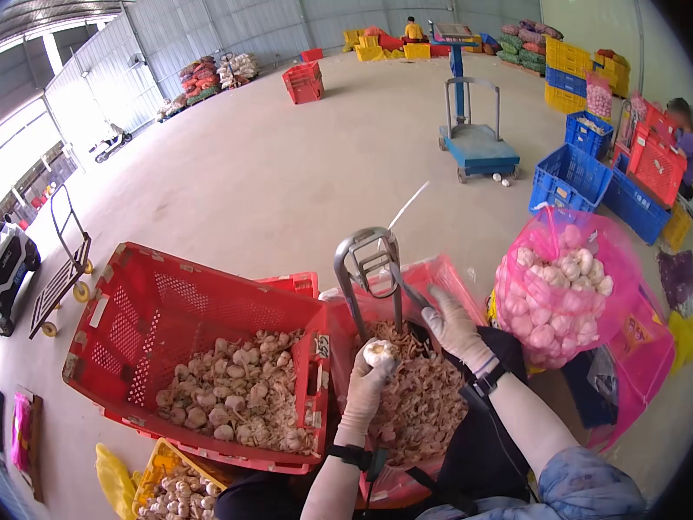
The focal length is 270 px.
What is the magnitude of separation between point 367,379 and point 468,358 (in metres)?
0.18

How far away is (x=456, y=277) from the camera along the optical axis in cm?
78.4

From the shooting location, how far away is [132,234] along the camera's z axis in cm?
209.8

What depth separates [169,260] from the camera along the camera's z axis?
60.0 cm

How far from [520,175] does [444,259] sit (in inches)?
54.89

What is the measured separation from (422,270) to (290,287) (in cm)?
43.1

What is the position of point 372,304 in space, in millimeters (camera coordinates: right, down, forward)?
(82, 139, 837)

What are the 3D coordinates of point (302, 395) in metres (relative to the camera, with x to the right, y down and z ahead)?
(-0.103, 0.329, 0.581)

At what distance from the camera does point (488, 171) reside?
158.9cm

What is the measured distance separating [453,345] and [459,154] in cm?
159.0

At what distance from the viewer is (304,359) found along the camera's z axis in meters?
0.65

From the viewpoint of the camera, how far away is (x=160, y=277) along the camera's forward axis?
25.96 inches

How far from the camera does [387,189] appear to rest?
171.5 cm

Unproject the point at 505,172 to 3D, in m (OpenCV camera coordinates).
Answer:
(1.168, -0.623, 1.627)

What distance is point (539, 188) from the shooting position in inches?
47.15

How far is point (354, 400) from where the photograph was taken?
0.42m

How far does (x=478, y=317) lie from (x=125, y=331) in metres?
1.02
